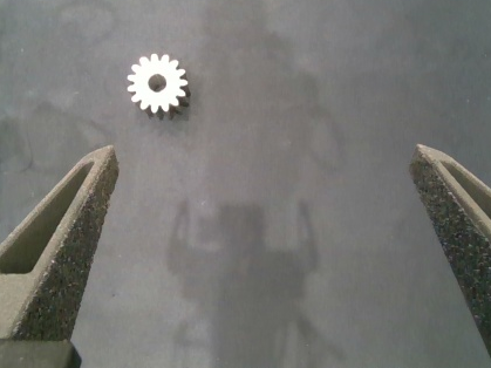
Planning a pinch grasp on the smaller gear at (159, 90): how wide is it, in cm?
4.6

Estimate the distance from the camera to the smaller gear at (159, 90). I need it in cm.
33.6

